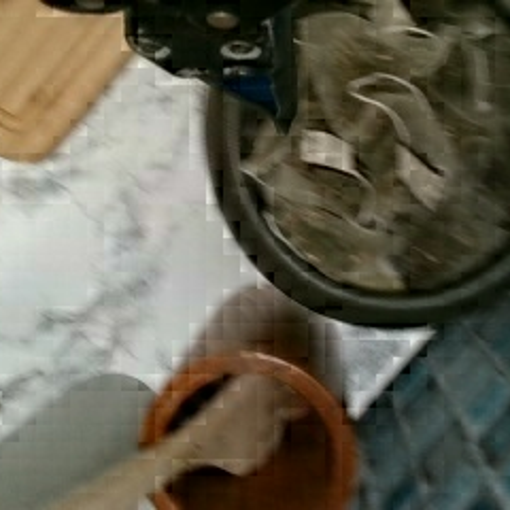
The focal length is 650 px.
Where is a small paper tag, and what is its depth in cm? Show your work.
Position in the image: (328, 151)
Edge pixels: (302, 144), (354, 156)
Span in pixels = √((354 − 302)² + (156 − 144)²) = 53 px
Actual span ≈ 2.0 cm
Distance = focal length × actual span ÷ span in pixels = 650 × 2.0 ÷ 53 = 24.5 cm
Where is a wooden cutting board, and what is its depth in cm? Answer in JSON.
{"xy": [5, 64], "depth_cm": 37.4}
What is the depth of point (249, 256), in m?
0.271
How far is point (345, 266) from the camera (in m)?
0.264
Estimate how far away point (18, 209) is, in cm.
40.3
